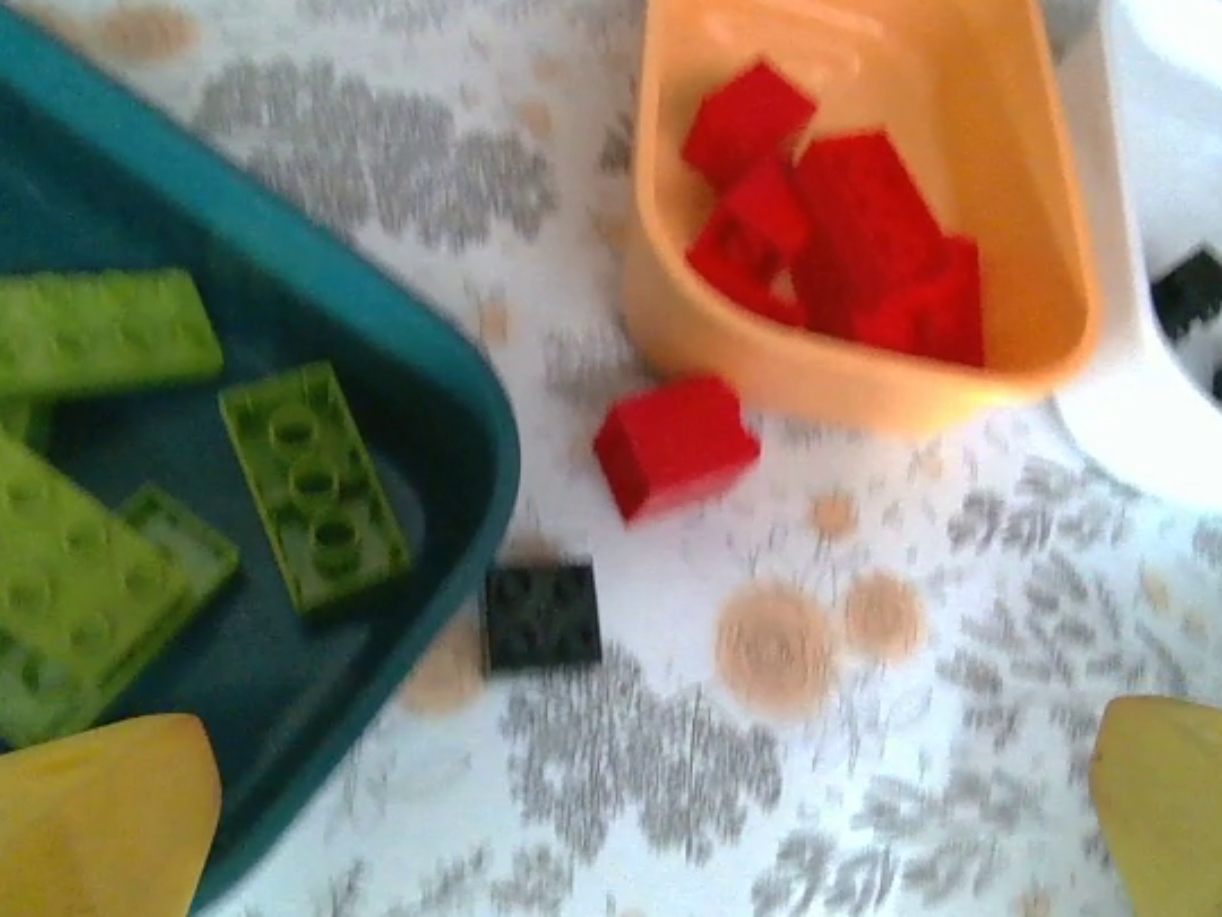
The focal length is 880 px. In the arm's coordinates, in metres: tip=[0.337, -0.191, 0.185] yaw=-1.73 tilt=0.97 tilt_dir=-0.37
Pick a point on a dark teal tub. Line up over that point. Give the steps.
Dark teal tub: at (446, 417)
Where the gripper would land: (470, 841)
Gap right in the image: about -0.019 m
Gap up in the image: about 0.104 m
Image right, in the arm's axes = (cos(yaw), sin(yaw)) = (cos(-1.73), sin(-1.73)) = (-0.159, -0.987)
Image up, in the arm's axes = (-sin(yaw), cos(yaw)) = (0.987, -0.159)
Move = gap right * image right + gap up * image up = -0.019 * (-0.159, -0.987) + 0.104 * (0.987, -0.159) = (0.106, 0.002) m
Target = tip + move = (0.337, -0.191) + (0.106, 0.002) = (0.443, -0.189) m
Length of the move = sqrt(0.106^2 + 0.002^2) = 0.106 m
Lined up before the move (within 0.02 m)? 0.106 >= 0.02, so no
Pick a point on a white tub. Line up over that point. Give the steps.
White tub: at (1168, 429)
Where the gripper would land: (470, 841)
Gap right in the image: about 0.226 m
Gap up in the image: about 0.127 m
Image right, in the arm's axes = (cos(yaw), sin(yaw)) = (cos(-1.73), sin(-1.73)) = (-0.159, -0.987)
Image up, in the arm's axes = (-sin(yaw), cos(yaw)) = (0.987, -0.159)
Move = gap right * image right + gap up * image up = 0.226 * (-0.159, -0.987) + 0.127 * (0.987, -0.159) = (0.089, -0.243) m
Target = tip + move = (0.337, -0.191) + (0.089, -0.243) = (0.426, -0.434) m
Length of the move = sqrt(0.089^2 + (-0.243)^2) = 0.259 m
Lined up before the move (within 0.02 m)? 0.259 >= 0.02, so no
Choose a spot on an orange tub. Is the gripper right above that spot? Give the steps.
Orange tub: at (854, 23)
Where the gripper would land: (470, 841)
Gap right in the image: about 0.151 m
Gap up in the image: about 0.348 m
Image right, in the arm's axes = (cos(yaw), sin(yaw)) = (cos(-1.73), sin(-1.73)) = (-0.159, -0.987)
Image up, in the arm's axes = (-sin(yaw), cos(yaw)) = (0.987, -0.159)
Move = gap right * image right + gap up * image up = 0.151 * (-0.159, -0.987) + 0.348 * (0.987, -0.159) = (0.319, -0.204) m
Target = tip + move = (0.337, -0.191) + (0.319, -0.204) = (0.656, -0.395) m
Length of the move = sqrt(0.319^2 + (-0.204)^2) = 0.379 m
Lined up (within 0.02 m)? 0.379 >= 0.02, so no
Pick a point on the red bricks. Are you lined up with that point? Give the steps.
Red bricks: at (854, 225)
Where the gripper would land: (470, 841)
Gap right in the image: about 0.106 m
Gap up in the image: about 0.184 m
Image right, in the arm's axes = (cos(yaw), sin(yaw)) = (cos(-1.73), sin(-1.73)) = (-0.159, -0.987)
Image up, in the arm's axes = (-sin(yaw), cos(yaw)) = (0.987, -0.159)
Move = gap right * image right + gap up * image up = 0.106 * (-0.159, -0.987) + 0.184 * (0.987, -0.159) = (0.165, -0.134) m
Target = tip + move = (0.337, -0.191) + (0.165, -0.134) = (0.502, -0.325) m
Length of the move = sqrt(0.165^2 + (-0.134)^2) = 0.213 m
Lined up (within 0.02 m)? 0.213 >= 0.02, so no
